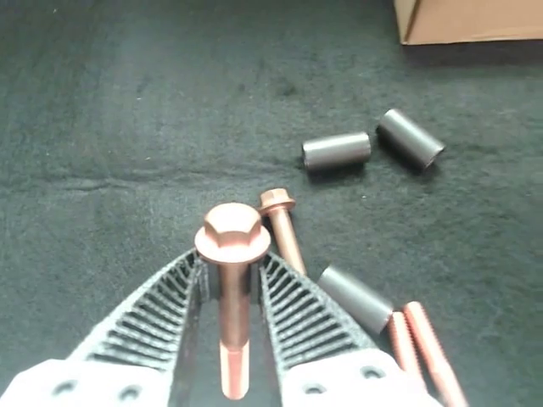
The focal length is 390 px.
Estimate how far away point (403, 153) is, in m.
0.216
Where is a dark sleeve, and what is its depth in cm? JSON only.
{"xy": [356, 297], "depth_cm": 17.9}
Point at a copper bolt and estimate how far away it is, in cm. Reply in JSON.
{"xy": [231, 315], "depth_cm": 12.9}
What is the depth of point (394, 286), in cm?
19.3
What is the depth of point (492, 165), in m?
0.215
